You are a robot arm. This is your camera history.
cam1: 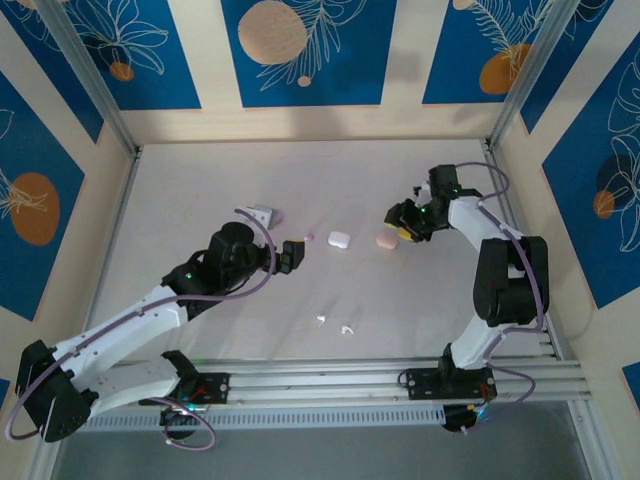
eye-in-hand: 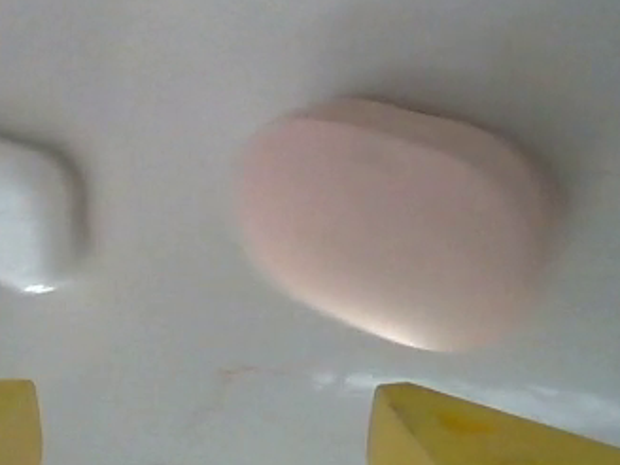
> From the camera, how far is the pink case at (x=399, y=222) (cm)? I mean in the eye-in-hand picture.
13.6 centimetres
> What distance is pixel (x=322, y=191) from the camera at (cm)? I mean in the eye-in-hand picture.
14.2 centimetres
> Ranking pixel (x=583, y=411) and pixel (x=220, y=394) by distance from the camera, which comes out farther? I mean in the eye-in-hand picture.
Pixel (x=220, y=394)
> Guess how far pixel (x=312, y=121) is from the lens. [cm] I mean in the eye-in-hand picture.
14.1 centimetres
